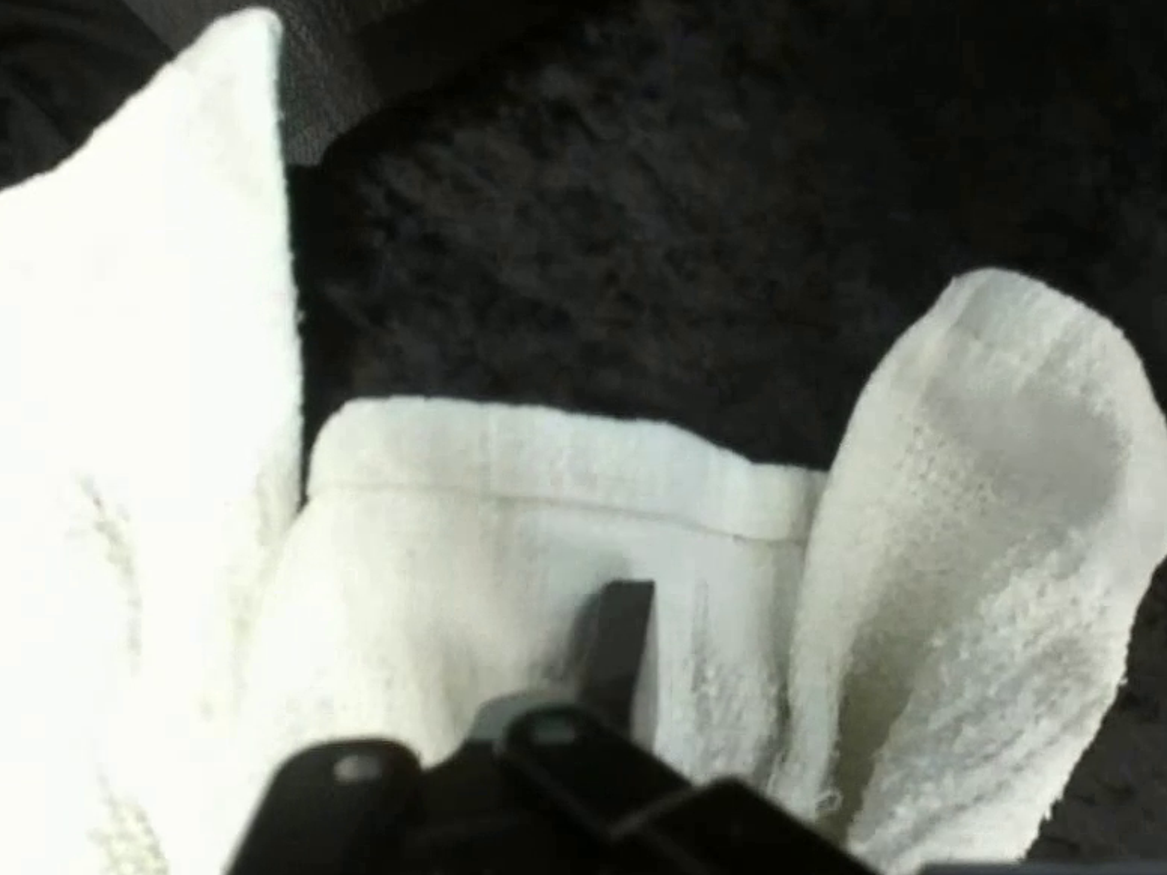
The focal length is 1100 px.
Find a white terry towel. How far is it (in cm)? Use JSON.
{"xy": [900, 594], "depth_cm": 17.1}
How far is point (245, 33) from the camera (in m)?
0.166
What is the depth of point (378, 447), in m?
0.177
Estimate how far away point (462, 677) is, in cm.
17.1
